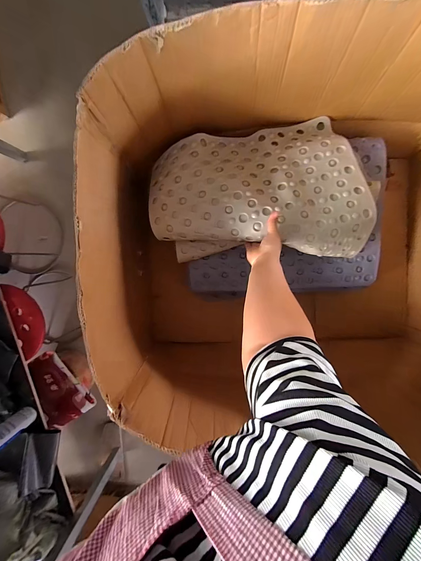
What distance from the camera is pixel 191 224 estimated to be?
24.42 inches

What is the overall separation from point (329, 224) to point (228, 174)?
0.284m

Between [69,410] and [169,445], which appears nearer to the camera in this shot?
[169,445]

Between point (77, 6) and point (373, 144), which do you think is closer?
point (373, 144)

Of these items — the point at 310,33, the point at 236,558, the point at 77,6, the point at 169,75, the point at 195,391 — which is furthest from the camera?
the point at 77,6

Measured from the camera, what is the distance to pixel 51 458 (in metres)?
0.900

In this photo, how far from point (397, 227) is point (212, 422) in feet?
2.986

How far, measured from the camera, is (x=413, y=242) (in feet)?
2.704

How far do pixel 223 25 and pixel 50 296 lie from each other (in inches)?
50.24

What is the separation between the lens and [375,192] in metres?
0.608

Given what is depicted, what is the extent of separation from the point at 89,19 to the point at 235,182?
2.003m

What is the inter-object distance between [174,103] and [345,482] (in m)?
0.736

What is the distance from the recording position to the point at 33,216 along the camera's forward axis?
1178 millimetres

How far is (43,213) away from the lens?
1210 millimetres

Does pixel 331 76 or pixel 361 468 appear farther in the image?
pixel 331 76

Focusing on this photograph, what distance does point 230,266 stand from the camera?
29.26 inches

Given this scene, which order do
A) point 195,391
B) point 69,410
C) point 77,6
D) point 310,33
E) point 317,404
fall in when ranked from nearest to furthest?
1. point 317,404
2. point 310,33
3. point 195,391
4. point 69,410
5. point 77,6

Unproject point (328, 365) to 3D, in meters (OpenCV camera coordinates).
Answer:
(0.157, 0.114, 0.317)

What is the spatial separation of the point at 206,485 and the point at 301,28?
0.713 meters

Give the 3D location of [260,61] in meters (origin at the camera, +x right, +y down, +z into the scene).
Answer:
(0.105, -0.466, 0.496)

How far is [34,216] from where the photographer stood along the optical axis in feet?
3.872

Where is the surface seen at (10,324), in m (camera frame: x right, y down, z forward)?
(-0.743, 0.161, 0.870)

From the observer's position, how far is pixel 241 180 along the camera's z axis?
607 mm
